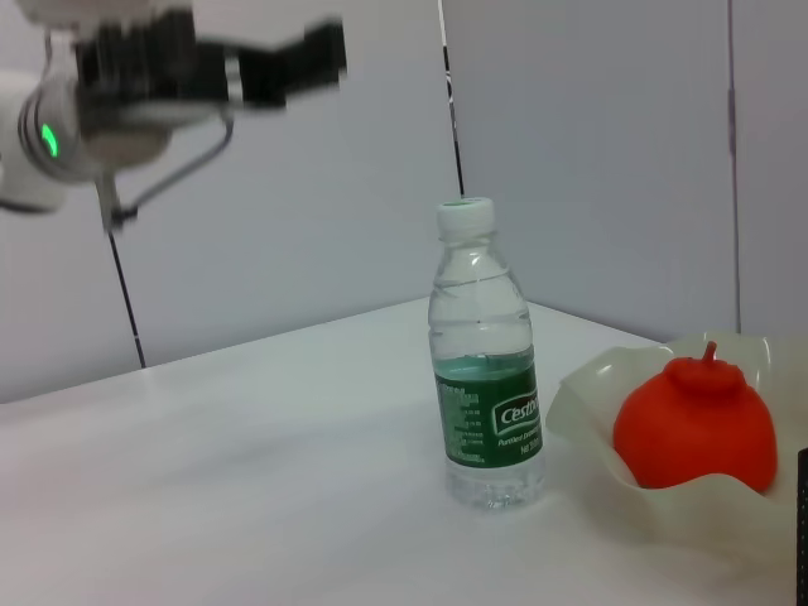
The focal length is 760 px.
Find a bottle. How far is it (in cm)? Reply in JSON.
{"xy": [487, 366], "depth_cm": 42.1}
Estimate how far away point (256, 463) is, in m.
0.548
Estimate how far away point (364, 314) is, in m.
0.898
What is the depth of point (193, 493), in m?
0.519
